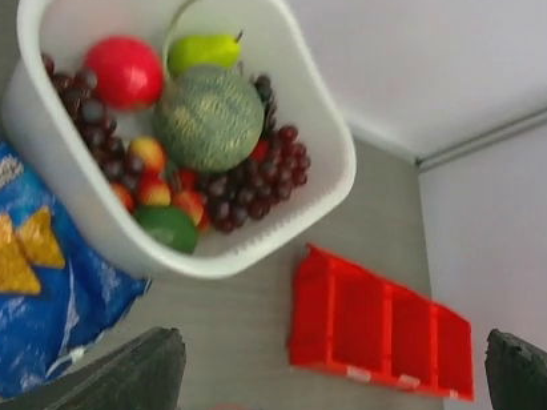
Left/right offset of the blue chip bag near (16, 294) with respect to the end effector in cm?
To line the gripper up with the blue chip bag, it needs to move 27.7 cm left.
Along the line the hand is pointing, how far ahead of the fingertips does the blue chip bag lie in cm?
Only counting the approach direction, the blue chip bag is forward of the fingertip plane by 19.0 cm.
